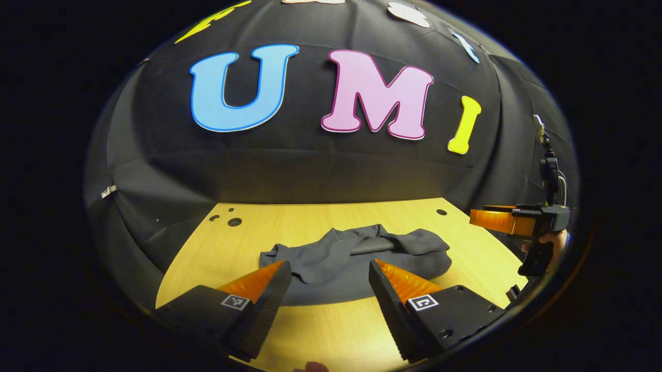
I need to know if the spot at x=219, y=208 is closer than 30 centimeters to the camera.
No.
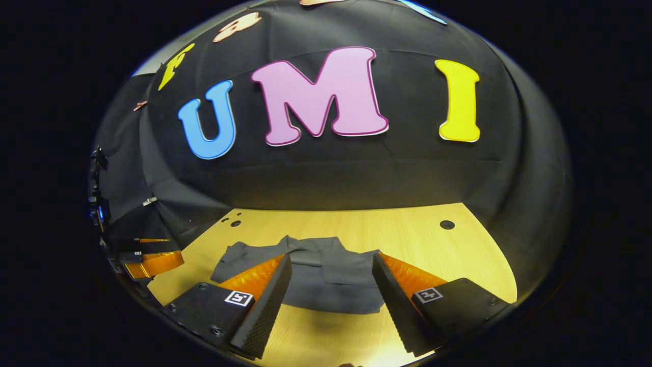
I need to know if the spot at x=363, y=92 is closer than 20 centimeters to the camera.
No.
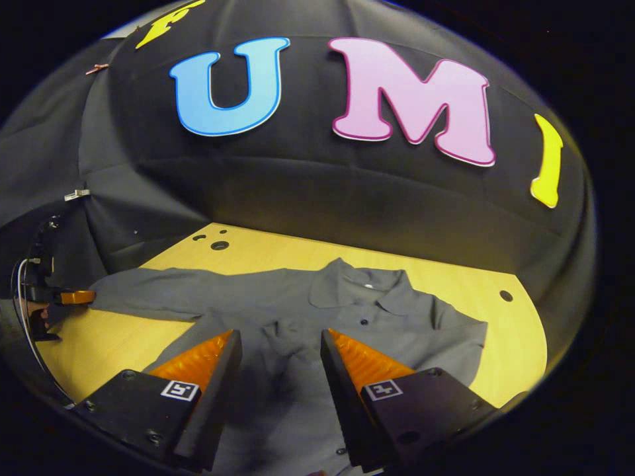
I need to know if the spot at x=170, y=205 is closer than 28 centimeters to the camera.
No.
